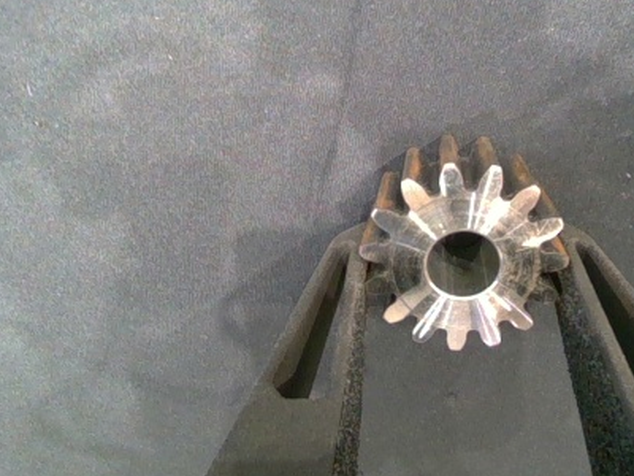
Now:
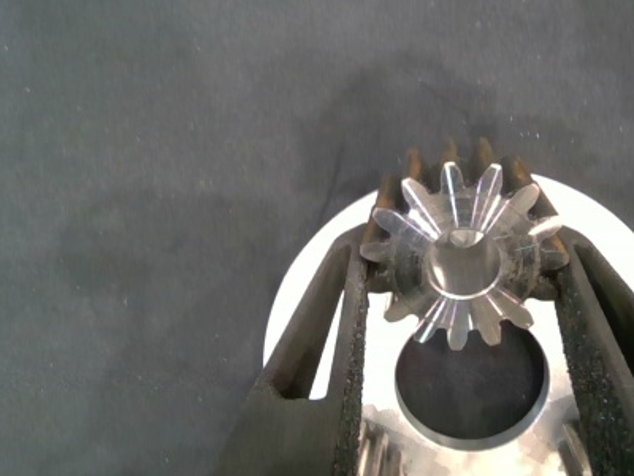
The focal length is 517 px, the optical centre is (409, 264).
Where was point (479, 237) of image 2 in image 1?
moved
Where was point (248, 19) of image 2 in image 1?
out of view
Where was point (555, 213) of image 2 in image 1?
moved
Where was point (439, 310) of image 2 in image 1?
moved
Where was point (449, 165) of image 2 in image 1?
moved
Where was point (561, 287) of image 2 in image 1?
on the gripper
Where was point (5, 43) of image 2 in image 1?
out of view
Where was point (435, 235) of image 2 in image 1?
moved
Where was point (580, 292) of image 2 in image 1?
on the gripper
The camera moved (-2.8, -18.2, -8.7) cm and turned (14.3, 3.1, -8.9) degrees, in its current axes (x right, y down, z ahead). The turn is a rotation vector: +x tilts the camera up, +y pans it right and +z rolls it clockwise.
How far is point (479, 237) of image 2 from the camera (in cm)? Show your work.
Match in image 1: it moved, so can't triangulate
Depth ~ 10.1 cm
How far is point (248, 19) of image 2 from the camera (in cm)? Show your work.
Match in image 1: out of view, so can't triangulate
Depth ~ 15.5 cm
